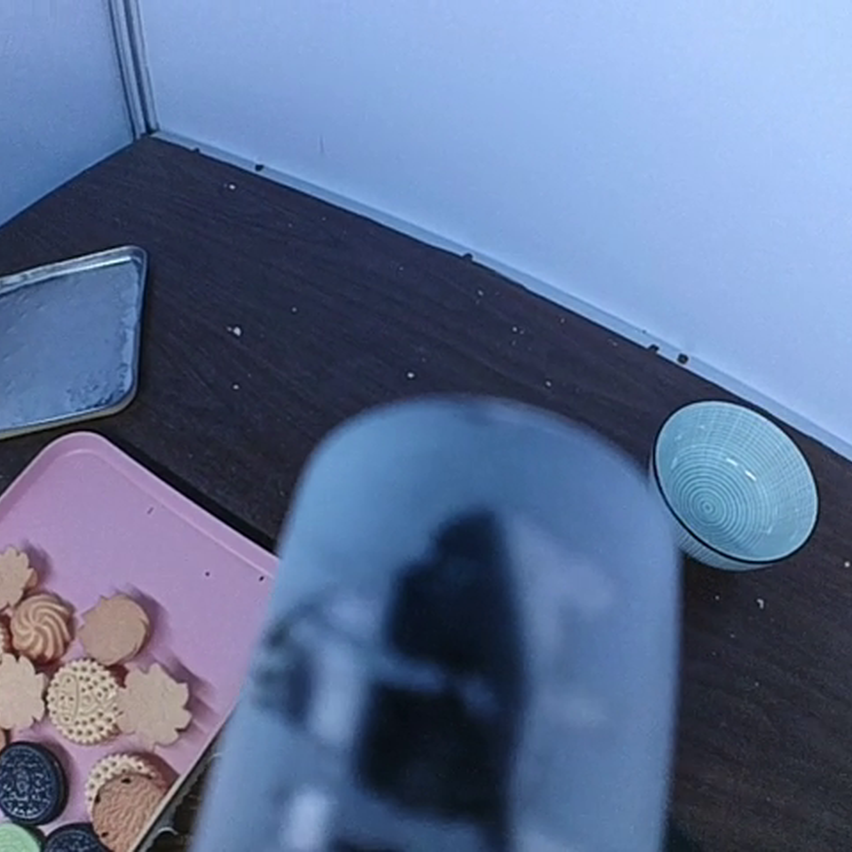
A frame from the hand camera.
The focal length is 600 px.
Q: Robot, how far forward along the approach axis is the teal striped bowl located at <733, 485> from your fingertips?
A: 10 in
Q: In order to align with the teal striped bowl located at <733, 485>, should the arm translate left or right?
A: right
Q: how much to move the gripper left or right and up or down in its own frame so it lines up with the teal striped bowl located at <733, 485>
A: 6 in right / 4 in down
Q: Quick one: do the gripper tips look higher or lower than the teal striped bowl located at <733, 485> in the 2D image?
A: lower
